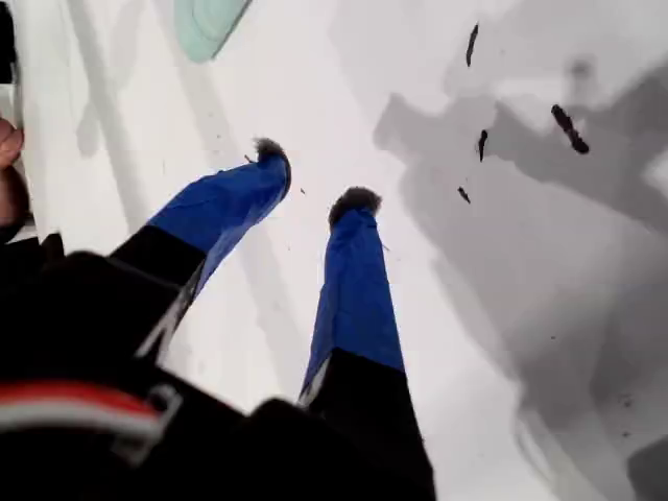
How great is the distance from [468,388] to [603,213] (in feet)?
0.286

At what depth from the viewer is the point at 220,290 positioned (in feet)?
1.097

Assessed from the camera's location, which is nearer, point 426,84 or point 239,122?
point 426,84

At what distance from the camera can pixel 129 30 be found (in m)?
0.342

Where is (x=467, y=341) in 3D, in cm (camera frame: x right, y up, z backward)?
(5.3, -3.5, -19.8)

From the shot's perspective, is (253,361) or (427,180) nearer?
(427,180)

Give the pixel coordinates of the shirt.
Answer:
[210, 19]

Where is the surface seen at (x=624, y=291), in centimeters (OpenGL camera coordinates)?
(8.6, -1.2, -15.2)

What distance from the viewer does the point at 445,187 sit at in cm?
18.9

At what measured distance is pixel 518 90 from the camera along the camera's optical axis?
162mm

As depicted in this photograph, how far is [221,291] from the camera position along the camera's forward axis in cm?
33.4

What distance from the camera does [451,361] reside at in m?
0.206

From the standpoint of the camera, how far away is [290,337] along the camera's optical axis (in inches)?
11.27

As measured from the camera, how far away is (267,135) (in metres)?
0.260

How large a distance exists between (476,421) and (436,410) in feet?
0.062

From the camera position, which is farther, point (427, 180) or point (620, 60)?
point (427, 180)

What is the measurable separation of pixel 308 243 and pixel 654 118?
0.157 meters
